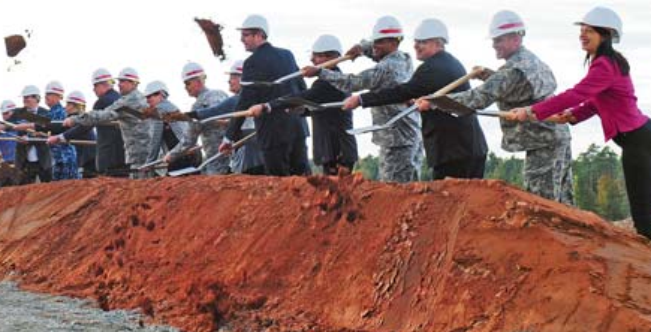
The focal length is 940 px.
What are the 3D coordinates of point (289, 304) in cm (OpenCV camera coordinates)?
(-27, 103, 697)

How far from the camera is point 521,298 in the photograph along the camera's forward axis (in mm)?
5922

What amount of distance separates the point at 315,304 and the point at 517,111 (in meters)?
2.03

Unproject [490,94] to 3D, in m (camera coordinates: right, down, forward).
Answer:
(1.24, -0.53, 7.17)

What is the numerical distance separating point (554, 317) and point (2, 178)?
12.5 m

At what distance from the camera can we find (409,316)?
20.7 ft

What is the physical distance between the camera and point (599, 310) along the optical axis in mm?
5593

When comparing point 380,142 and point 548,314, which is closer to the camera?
point 548,314

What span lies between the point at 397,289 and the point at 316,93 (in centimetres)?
299

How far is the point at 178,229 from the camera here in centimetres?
880

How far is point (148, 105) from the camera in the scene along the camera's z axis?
12216 millimetres

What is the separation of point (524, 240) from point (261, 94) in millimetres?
4074

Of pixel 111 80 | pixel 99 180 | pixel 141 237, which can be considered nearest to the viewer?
pixel 141 237

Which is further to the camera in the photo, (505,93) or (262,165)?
(262,165)

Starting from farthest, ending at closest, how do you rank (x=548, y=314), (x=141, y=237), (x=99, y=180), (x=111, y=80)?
(x=111, y=80) > (x=99, y=180) > (x=141, y=237) > (x=548, y=314)

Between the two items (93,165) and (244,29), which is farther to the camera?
(93,165)

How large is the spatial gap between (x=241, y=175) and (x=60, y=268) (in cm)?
216

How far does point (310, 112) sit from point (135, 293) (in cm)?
248

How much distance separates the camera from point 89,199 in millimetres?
10726

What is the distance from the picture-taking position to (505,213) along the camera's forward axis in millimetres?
6436

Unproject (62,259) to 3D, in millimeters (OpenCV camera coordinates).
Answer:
(-2776, 986, 9718)

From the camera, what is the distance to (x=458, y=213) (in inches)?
263

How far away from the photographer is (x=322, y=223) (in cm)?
757
